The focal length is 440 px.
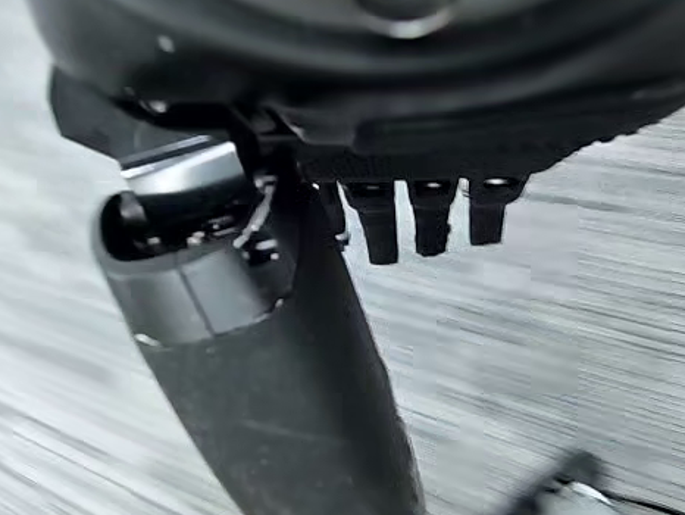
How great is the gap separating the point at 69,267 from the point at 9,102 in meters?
0.47

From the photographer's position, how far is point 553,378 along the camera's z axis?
500mm

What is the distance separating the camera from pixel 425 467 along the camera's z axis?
527 millimetres

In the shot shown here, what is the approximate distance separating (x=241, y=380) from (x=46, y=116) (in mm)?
1149

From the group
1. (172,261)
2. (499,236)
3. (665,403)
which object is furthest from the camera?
(665,403)

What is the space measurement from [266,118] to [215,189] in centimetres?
1.2

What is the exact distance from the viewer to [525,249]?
1.814 feet

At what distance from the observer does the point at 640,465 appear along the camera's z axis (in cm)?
44.5

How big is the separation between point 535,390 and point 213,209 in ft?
1.74

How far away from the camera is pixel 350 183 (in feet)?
0.28

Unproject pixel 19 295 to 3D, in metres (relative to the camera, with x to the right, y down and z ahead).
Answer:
(-0.596, 0.073, 0.888)

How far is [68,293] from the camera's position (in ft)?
2.76

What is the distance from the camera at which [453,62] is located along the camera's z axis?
4.9 cm

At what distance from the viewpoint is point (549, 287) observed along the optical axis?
0.53m

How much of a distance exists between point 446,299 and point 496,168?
513 millimetres

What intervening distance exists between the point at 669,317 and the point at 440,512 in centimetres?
35.5

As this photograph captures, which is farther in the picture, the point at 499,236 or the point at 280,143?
the point at 499,236

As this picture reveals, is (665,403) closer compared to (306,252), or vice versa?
(306,252)

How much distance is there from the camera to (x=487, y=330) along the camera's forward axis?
54.4 centimetres

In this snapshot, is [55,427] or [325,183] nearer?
[325,183]

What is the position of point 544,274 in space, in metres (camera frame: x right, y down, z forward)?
(0.254, 0.021, 0.536)

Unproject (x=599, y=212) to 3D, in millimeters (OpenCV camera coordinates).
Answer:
(321, -57, 531)

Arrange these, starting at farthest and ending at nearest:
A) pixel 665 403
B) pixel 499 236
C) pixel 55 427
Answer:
pixel 55 427 > pixel 665 403 > pixel 499 236
